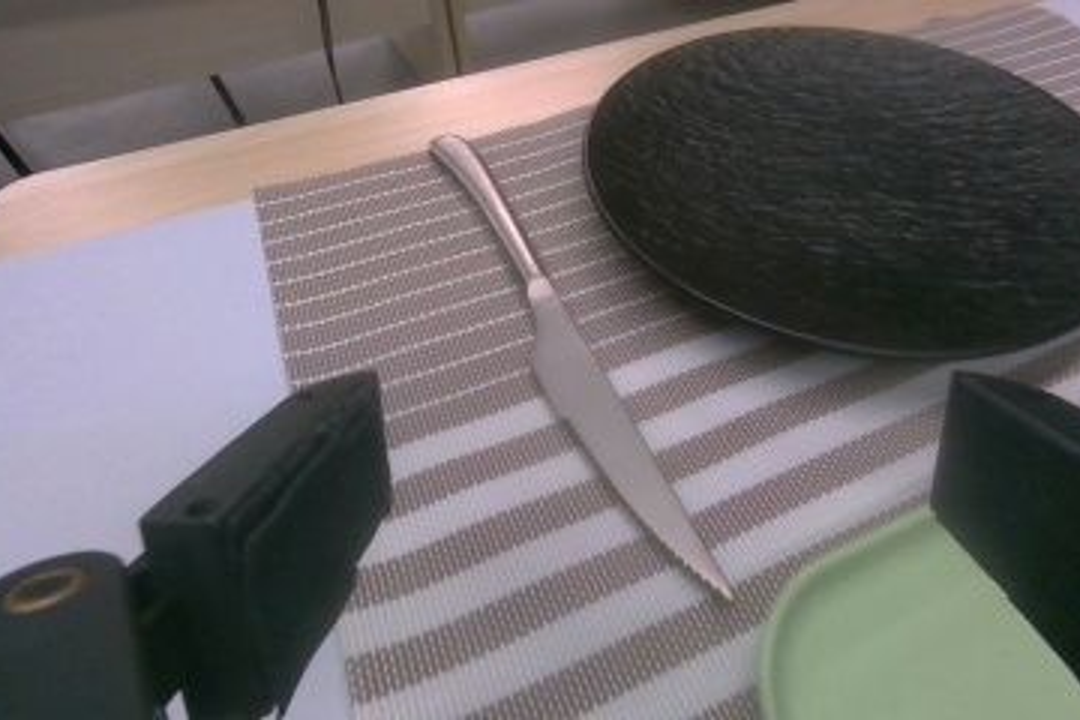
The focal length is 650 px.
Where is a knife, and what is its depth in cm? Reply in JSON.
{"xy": [577, 361], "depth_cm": 21.7}
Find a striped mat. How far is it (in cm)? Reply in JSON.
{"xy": [412, 301], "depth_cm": 23.6}
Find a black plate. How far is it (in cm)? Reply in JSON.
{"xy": [862, 181], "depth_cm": 26.3}
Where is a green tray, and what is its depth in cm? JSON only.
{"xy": [934, 643], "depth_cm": 16.1}
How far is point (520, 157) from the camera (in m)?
0.292
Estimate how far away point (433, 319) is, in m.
0.231
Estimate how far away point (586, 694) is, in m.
0.156
